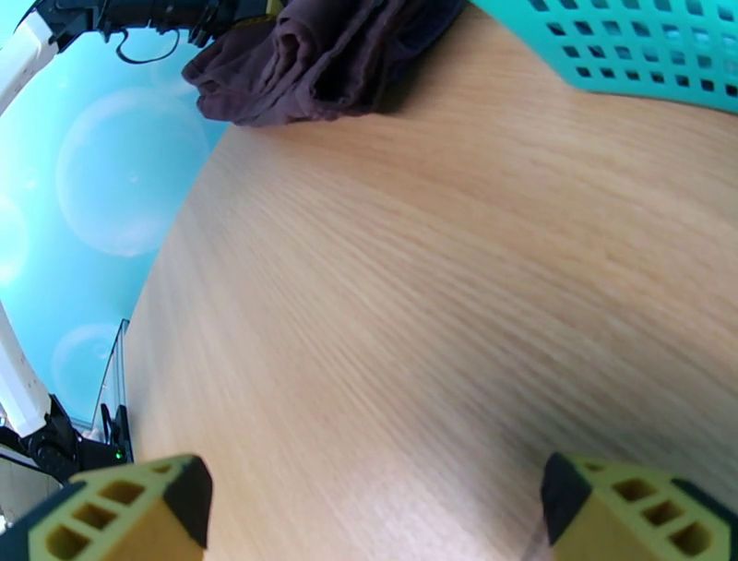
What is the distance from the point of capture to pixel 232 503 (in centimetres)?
20.0

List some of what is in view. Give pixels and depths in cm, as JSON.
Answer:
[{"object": "trousers", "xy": [314, 55], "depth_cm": 21.5}]

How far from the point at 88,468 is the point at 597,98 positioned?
0.542m

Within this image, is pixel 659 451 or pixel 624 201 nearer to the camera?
pixel 659 451

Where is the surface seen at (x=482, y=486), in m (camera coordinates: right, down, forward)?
(0.035, 0.066, 0.114)

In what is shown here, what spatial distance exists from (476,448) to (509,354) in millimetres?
34

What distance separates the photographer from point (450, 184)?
170 mm

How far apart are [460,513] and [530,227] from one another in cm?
10.6

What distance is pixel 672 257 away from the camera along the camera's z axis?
9.5cm

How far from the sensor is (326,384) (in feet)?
0.592

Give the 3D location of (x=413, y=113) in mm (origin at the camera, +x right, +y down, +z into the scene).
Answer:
(20, -102, 207)

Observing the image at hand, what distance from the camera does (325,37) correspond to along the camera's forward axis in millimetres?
207

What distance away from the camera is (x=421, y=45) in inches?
8.28

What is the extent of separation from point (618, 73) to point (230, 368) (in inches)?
10.77

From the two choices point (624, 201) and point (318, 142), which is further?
point (318, 142)

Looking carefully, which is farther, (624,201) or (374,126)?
(374,126)

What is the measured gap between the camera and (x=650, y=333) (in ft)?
0.310

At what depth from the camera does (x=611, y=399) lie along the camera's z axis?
9.7 cm
